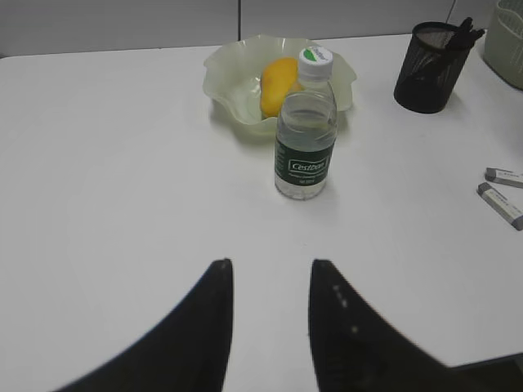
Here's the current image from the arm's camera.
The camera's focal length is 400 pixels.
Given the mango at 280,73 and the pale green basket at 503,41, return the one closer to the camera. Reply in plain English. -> The mango.
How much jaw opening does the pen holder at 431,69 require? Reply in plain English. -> Maybe 7.3 cm.
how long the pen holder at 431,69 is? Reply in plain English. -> It's about 12.7 cm long.
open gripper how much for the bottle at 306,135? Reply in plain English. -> Best guess: 5.9 cm.
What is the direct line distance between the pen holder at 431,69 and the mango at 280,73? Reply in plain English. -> 20.0 cm
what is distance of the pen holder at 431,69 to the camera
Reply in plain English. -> Estimated at 53.9 cm.
